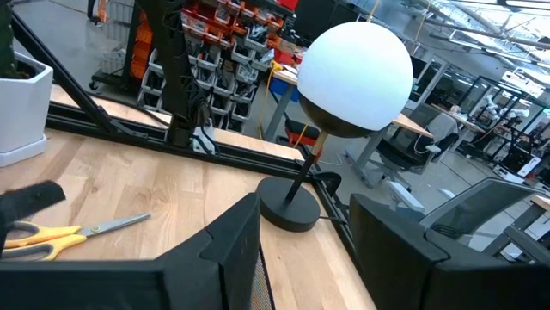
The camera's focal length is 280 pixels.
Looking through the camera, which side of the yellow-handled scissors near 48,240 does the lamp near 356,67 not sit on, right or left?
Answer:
Left
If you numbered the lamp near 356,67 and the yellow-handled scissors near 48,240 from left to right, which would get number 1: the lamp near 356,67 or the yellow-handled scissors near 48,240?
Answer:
The yellow-handled scissors
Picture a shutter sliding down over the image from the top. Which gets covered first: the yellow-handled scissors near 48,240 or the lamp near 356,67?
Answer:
The lamp
